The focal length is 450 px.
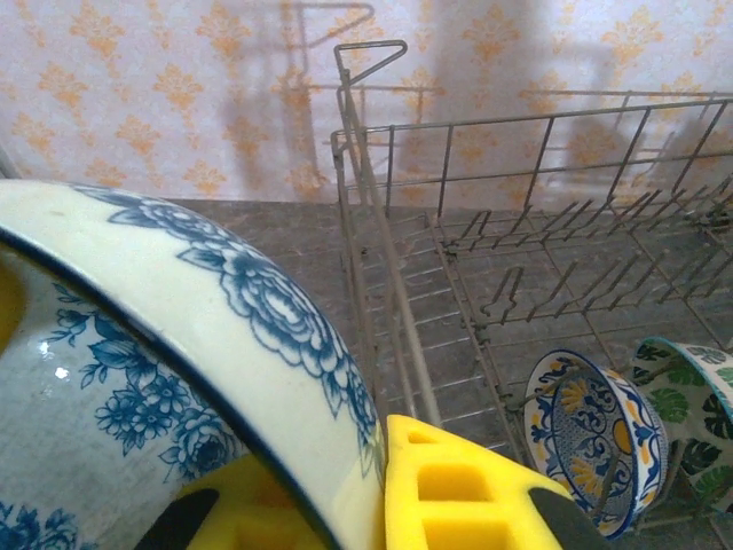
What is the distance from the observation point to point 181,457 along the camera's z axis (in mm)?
110

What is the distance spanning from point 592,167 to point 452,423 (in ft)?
1.232

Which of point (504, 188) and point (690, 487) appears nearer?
point (690, 487)

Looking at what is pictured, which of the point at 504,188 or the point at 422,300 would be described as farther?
the point at 504,188

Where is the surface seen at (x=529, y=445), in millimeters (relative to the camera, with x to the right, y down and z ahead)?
(128, 140, 359)

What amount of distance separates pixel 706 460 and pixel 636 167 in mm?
362

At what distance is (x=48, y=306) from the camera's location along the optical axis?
100mm

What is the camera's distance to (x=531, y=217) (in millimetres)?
601

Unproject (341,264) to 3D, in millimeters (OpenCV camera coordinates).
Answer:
(-35, -9, 543)

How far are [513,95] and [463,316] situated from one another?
0.259 m

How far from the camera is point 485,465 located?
2.77 inches

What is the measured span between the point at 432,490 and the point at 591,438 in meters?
0.332

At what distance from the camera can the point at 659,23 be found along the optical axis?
0.448 m

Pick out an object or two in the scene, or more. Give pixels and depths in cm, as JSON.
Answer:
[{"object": "blue floral bowl", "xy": [229, 297], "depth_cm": 5.7}]

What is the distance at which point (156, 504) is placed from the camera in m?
0.108

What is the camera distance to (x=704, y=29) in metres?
0.449

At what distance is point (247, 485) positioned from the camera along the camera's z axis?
2.57 inches

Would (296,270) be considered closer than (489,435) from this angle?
No
